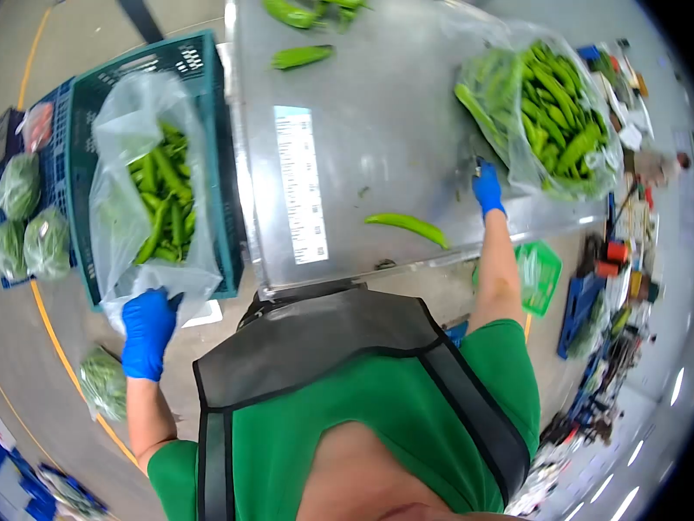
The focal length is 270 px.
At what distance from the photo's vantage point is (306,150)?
477 millimetres

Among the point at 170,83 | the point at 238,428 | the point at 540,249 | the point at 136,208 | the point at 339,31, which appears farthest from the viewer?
the point at 540,249

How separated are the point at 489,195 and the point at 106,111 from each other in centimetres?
72.2

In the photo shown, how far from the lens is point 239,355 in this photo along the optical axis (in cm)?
25.7

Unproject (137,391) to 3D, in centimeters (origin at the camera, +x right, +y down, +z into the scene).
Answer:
(-26.0, 17.1, 22.9)

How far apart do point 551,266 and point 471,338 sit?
195.1 cm

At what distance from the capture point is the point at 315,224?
51.0cm

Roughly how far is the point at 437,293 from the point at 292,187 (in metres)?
1.360

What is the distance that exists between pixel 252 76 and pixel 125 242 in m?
0.406

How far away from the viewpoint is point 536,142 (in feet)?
1.378

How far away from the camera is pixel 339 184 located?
0.511 metres

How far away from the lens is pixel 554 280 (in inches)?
64.30

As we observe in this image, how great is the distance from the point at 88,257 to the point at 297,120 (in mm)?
564

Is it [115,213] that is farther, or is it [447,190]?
[447,190]

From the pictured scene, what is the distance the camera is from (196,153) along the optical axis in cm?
37.6

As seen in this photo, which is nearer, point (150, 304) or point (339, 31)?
point (150, 304)

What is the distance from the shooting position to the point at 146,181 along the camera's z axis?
487 mm

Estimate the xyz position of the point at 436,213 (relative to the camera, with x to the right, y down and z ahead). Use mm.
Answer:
(208, -107, 588)

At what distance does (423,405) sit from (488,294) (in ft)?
0.835

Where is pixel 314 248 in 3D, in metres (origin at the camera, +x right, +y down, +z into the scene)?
(-0.064, -0.022, 0.517)

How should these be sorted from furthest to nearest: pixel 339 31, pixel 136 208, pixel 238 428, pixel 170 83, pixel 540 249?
1. pixel 540 249
2. pixel 339 31
3. pixel 136 208
4. pixel 170 83
5. pixel 238 428

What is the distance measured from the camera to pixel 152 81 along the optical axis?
0.245 m

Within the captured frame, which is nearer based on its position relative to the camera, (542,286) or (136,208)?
(136,208)
